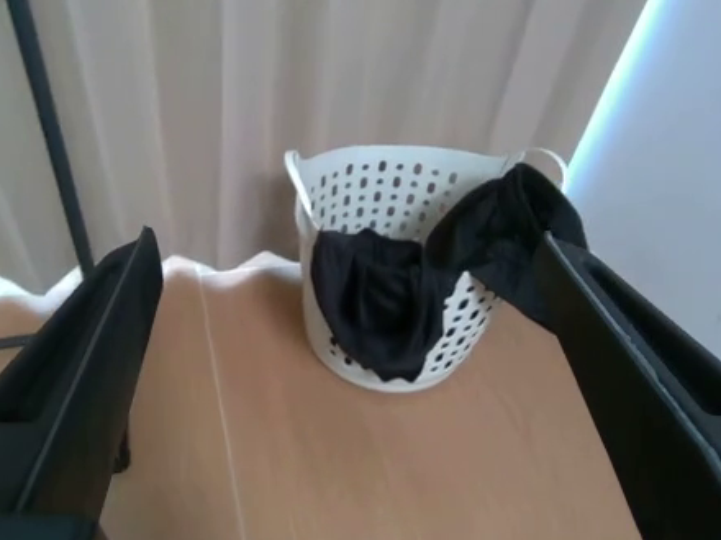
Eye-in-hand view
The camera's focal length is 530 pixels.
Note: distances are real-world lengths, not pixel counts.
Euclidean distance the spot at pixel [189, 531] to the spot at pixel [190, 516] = 0.9 in
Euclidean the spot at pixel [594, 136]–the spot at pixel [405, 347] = 28.9 in
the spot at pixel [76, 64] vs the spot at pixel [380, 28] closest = the spot at pixel [76, 64]
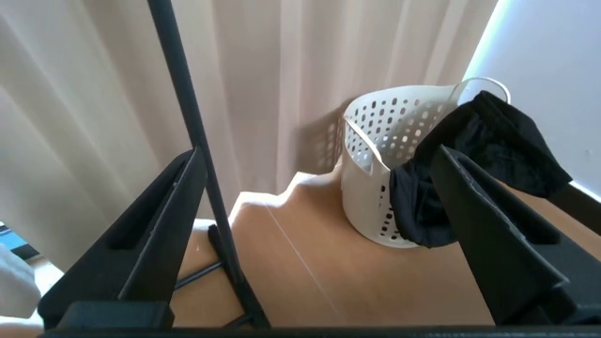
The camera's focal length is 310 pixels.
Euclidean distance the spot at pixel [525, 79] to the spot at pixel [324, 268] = 34.4 in
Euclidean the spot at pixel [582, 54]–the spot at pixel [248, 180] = 39.5 in
